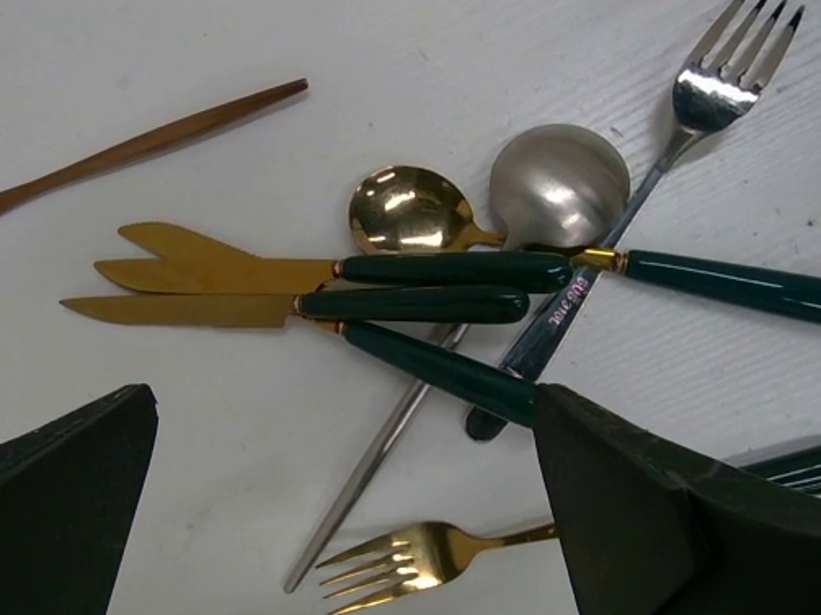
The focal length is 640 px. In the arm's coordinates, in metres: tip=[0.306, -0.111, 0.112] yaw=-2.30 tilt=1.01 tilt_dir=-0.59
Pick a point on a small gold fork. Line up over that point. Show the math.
Small gold fork: pixel (426, 555)
Where the gripper would land: (406, 396)
Gap right in the image: about 0.007 m
Gap up in the image: about -0.058 m
Image right, in the arm's axes = (cos(yaw), sin(yaw)) = (cos(-2.30), sin(-2.30)) = (-0.666, -0.746)
Image up, in the arm's axes = (-sin(yaw), cos(yaw)) = (0.746, -0.666)
Move = gap right * image right + gap up * image up = 0.007 * (-0.666, -0.746) + (-0.058) * (0.746, -0.666) = (-0.048, 0.033) m
Target = tip + move = (0.306, -0.111) + (-0.048, 0.033) = (0.258, -0.078) m
Length of the move = sqrt((-0.048)^2 + 0.033^2) = 0.058 m
Lined up before the move (within 0.02 m)? 0.058 >= 0.02, so no
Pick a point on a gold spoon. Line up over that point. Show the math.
Gold spoon: pixel (408, 209)
Where the gripper would land: (406, 396)
Gap right in the image: about 0.005 m
Gap up in the image: about 0.068 m
Image right, in the arm's axes = (cos(yaw), sin(yaw)) = (cos(-2.30), sin(-2.30)) = (-0.666, -0.746)
Image up, in the arm's axes = (-sin(yaw), cos(yaw)) = (0.746, -0.666)
Move = gap right * image right + gap up * image up = 0.005 * (-0.666, -0.746) + 0.068 * (0.746, -0.666) = (0.047, -0.049) m
Target = tip + move = (0.306, -0.111) + (0.047, -0.049) = (0.353, -0.160) m
Length of the move = sqrt(0.047^2 + (-0.049)^2) = 0.068 m
Lined up before the move (within 0.02 m)? 0.068 >= 0.02, so no
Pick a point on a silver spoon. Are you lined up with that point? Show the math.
Silver spoon: pixel (560, 181)
Where the gripper would land: (406, 396)
Gap right in the image: about 0.059 m
Gap up in the image: about 0.075 m
Image right, in the arm's axes = (cos(yaw), sin(yaw)) = (cos(-2.30), sin(-2.30)) = (-0.666, -0.746)
Image up, in the arm's axes = (-sin(yaw), cos(yaw)) = (0.746, -0.666)
Move = gap right * image right + gap up * image up = 0.059 * (-0.666, -0.746) + 0.075 * (0.746, -0.666) = (0.017, -0.094) m
Target = tip + move = (0.306, -0.111) + (0.017, -0.094) = (0.323, -0.205) m
Length of the move = sqrt(0.017^2 + (-0.094)^2) = 0.096 m
Lined up (within 0.02 m)? 0.096 >= 0.02, so no
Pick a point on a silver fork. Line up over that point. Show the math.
Silver fork: pixel (720, 84)
Where the gripper would land: (406, 396)
Gap right in the image: about 0.111 m
Gap up in the image: about 0.104 m
Image right, in the arm's axes = (cos(yaw), sin(yaw)) = (cos(-2.30), sin(-2.30)) = (-0.666, -0.746)
Image up, in the arm's axes = (-sin(yaw), cos(yaw)) = (0.746, -0.666)
Move = gap right * image right + gap up * image up = 0.111 * (-0.666, -0.746) + 0.104 * (0.746, -0.666) = (0.004, -0.152) m
Target = tip + move = (0.306, -0.111) + (0.004, -0.152) = (0.310, -0.263) m
Length of the move = sqrt(0.004^2 + (-0.152)^2) = 0.152 m
Lined up before the move (within 0.02 m)? 0.152 >= 0.02, so no
